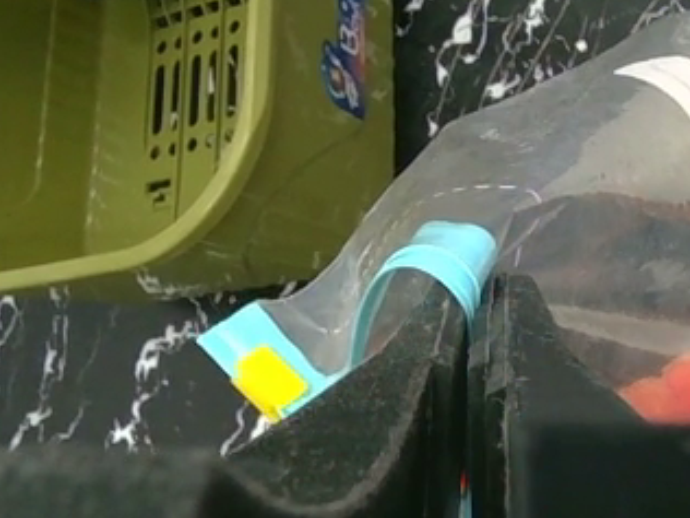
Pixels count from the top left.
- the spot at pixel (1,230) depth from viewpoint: 62.6cm
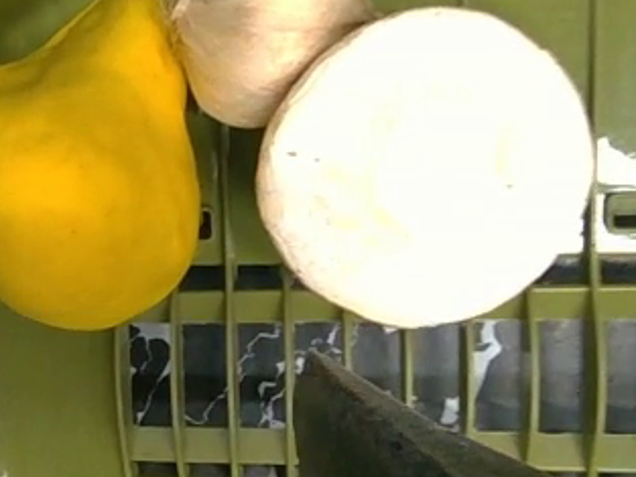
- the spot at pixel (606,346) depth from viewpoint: 25.5cm
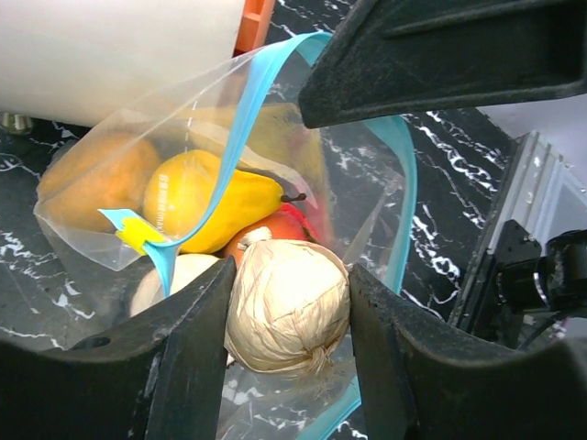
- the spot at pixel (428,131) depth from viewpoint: 54.4cm
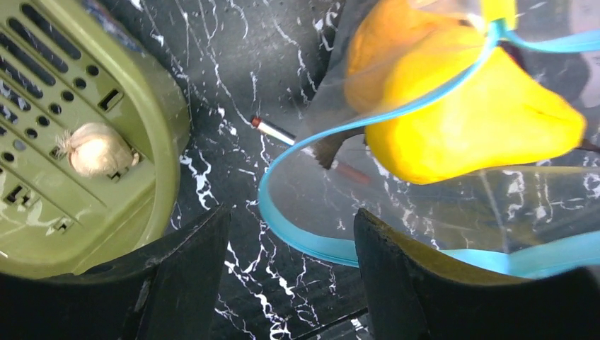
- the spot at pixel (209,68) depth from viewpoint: 28.5cm
